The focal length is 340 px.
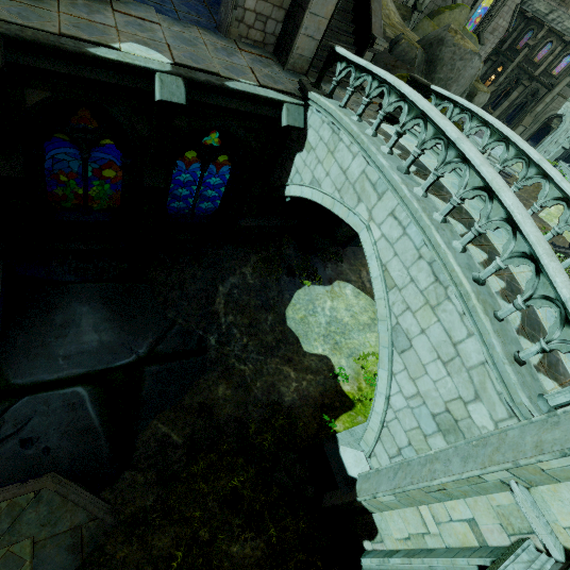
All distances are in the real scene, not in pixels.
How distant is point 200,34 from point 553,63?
39.2 meters

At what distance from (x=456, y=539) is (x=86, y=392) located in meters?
8.73

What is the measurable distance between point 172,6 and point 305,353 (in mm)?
11225

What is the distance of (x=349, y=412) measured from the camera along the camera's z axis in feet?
35.3

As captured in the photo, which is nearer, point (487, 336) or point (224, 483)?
point (487, 336)

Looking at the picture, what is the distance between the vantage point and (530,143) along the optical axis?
121ft

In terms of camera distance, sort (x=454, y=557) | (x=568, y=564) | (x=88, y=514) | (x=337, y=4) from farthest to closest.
(x=337, y=4)
(x=88, y=514)
(x=454, y=557)
(x=568, y=564)

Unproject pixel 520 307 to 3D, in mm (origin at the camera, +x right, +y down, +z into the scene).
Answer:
(3673, 343, 5314)

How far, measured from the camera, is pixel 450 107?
29.8ft

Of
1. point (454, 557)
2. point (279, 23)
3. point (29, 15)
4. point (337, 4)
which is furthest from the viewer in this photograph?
point (279, 23)

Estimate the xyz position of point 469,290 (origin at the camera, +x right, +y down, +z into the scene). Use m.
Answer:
(3.05, 0.08, 5.63)

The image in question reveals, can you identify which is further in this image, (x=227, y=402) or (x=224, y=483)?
(x=227, y=402)

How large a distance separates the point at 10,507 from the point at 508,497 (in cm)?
913

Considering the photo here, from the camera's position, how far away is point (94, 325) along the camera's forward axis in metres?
9.96

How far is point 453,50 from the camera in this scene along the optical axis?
13.3 meters

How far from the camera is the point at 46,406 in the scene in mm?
8472

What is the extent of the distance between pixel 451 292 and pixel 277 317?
7191 mm

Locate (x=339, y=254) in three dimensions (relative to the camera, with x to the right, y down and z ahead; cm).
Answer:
(254, -144, 1566)

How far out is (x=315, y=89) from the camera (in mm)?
8996

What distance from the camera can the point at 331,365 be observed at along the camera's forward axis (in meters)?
11.9

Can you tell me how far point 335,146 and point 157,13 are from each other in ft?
19.3

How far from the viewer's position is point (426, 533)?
6.69 meters

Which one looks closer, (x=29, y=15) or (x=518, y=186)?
(x=29, y=15)
